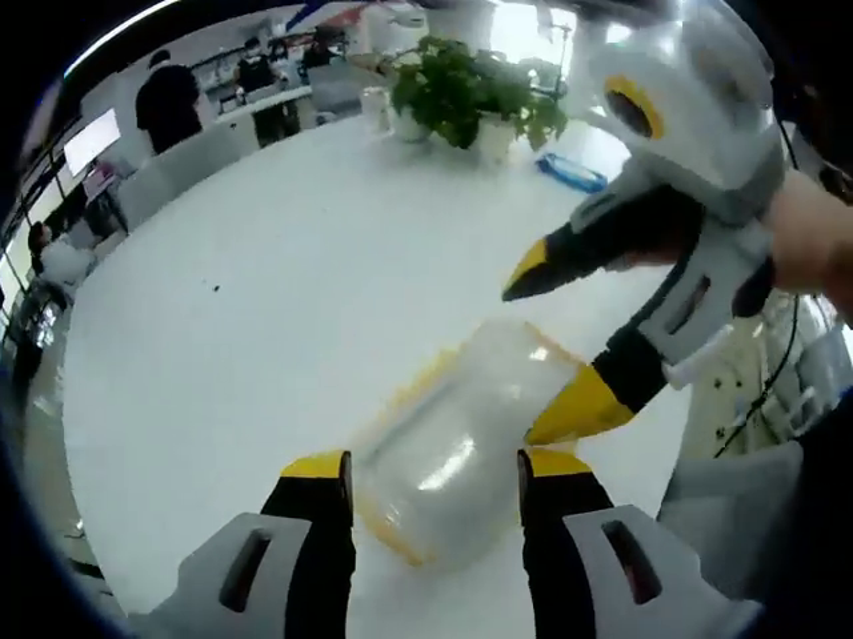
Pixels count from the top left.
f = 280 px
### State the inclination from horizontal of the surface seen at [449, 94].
Roughly 70 deg

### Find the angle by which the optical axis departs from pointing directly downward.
Roughly 36 deg

